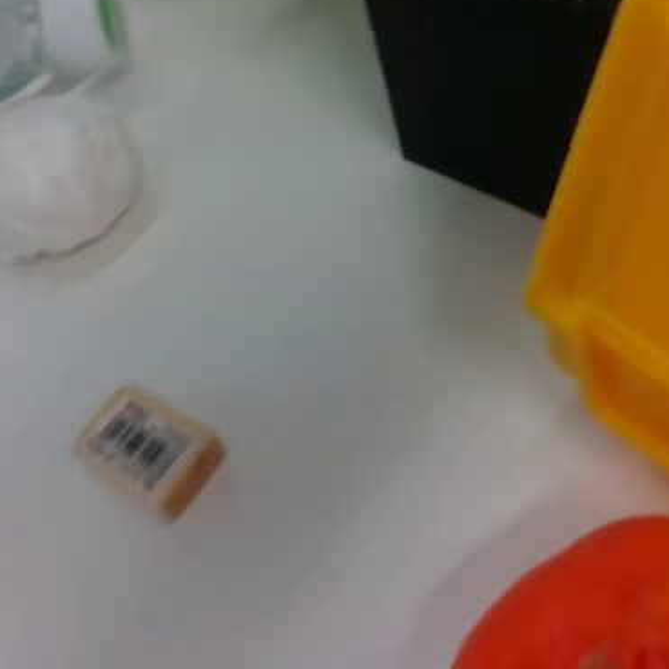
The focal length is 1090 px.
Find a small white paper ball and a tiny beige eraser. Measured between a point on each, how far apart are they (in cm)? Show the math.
Small white paper ball: at (48, 174), depth ≈ 30.6 cm
Tiny beige eraser: at (140, 443), depth ≈ 28.3 cm
Gap in the image plane ≈ 7.7 cm
Depth gap = 30.6 − 28.3 = 2.3 cm
Straight-line distance = √(gap in the image plane² + depth gap²) = √(7.7² + 2.3²) = 8.0 cm
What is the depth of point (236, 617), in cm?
26.4
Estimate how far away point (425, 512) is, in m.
0.27
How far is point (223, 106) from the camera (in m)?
0.36
